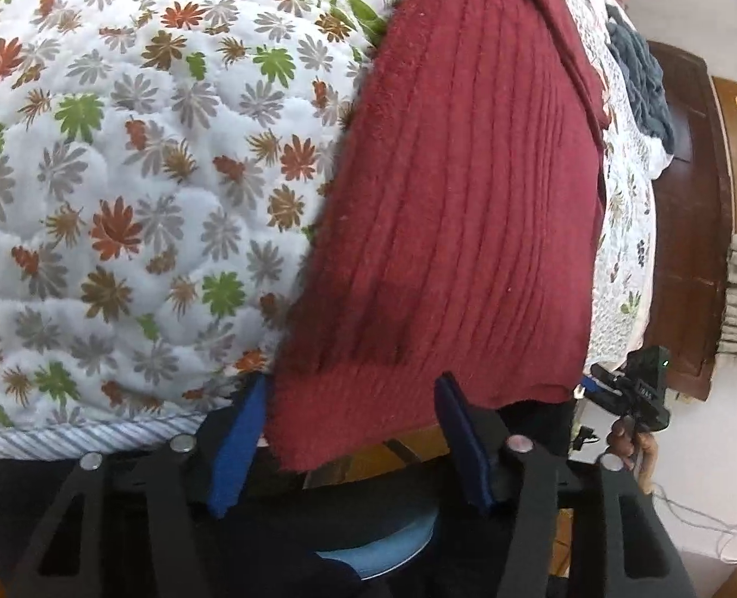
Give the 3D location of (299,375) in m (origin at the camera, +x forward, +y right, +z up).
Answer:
(0.119, -0.025, -0.028)

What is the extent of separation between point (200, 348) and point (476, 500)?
87 mm

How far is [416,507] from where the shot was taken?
1.058 ft

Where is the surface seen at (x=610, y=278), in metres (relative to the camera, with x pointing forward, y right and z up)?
(0.600, 0.537, 0.045)

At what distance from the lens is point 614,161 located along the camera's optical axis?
0.495 metres

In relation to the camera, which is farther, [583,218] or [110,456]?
[583,218]

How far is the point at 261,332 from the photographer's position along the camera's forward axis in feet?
0.342

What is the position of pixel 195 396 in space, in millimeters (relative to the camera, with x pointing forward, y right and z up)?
(94, -55, -31)

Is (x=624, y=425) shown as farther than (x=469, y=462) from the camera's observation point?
Yes

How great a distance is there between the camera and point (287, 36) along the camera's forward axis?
3.19 inches

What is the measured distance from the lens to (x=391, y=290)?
5.36 inches

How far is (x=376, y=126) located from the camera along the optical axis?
0.110 m

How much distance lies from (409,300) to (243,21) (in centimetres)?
12.5

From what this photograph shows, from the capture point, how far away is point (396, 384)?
15.7cm

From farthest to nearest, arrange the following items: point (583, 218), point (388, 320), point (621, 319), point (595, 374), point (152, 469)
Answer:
point (621, 319)
point (595, 374)
point (583, 218)
point (388, 320)
point (152, 469)

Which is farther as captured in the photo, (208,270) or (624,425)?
(624,425)

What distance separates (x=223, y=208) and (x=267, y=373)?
0.192 feet

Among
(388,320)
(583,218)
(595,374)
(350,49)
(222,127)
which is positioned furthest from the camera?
(595,374)

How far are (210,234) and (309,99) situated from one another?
5.3 cm

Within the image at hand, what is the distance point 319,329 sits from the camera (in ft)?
0.387

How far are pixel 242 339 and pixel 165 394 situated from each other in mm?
31

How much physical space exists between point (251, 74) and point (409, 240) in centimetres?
8.7

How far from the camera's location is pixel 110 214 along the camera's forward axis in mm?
61
